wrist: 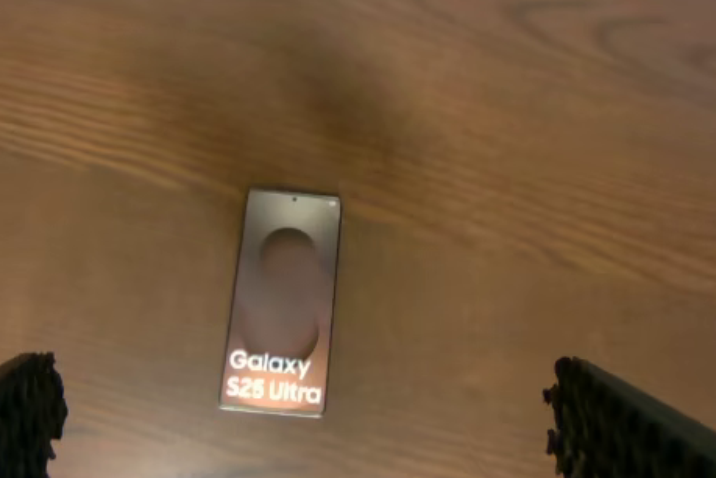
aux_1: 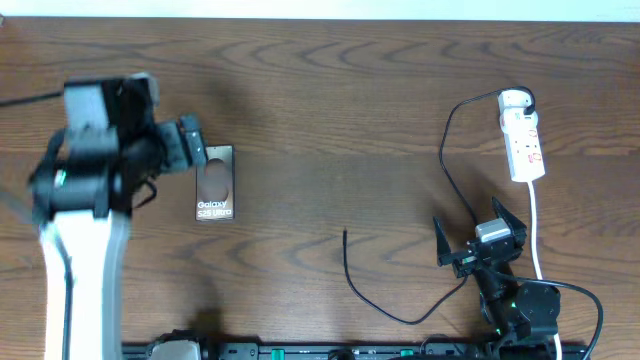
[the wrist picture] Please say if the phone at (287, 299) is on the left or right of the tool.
left

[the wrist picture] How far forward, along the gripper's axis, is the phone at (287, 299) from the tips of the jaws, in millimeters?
241

